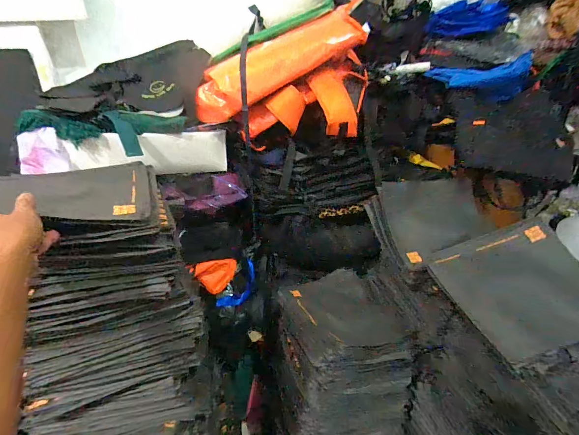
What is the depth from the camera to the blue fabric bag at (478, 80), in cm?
103.4
